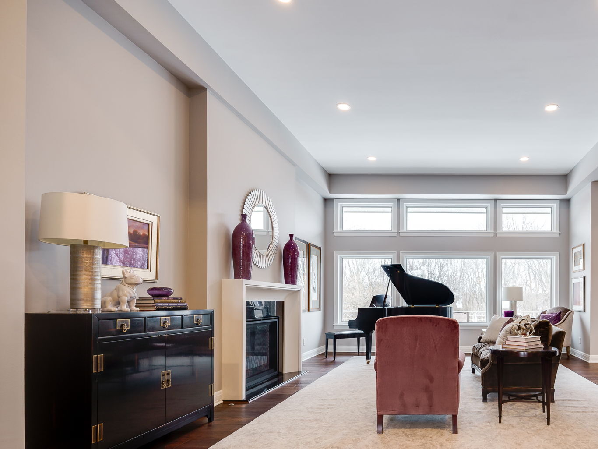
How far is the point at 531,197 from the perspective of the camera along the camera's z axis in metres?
11.2

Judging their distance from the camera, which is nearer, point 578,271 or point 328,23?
point 328,23

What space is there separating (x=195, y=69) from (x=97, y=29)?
1.16 metres

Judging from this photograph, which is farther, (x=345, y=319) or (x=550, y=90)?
(x=345, y=319)

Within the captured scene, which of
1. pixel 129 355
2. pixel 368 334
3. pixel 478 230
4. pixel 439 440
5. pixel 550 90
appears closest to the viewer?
pixel 129 355

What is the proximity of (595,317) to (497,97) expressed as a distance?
4.80 meters

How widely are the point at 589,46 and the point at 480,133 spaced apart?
3031mm

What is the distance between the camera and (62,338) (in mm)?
3068

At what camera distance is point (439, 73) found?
235 inches

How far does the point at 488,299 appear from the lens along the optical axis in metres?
11.3

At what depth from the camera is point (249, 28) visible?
500cm

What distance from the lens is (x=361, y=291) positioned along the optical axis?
37.9ft

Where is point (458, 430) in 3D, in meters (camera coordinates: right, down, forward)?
(1.20, 1.55, 4.48)

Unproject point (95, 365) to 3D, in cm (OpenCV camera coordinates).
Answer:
(-106, 74, 310)

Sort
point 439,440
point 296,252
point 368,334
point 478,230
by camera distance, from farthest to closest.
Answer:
point 478,230
point 368,334
point 296,252
point 439,440

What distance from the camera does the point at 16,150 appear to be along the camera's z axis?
272 centimetres

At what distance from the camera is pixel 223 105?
19.1 feet

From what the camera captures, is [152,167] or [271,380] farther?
[271,380]

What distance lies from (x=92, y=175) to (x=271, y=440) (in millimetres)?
2187

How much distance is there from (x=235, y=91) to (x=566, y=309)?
6915 millimetres

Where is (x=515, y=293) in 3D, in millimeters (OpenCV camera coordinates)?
(3855, 1226, 10609)

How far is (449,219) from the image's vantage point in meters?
11.5

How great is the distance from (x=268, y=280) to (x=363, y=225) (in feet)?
15.7
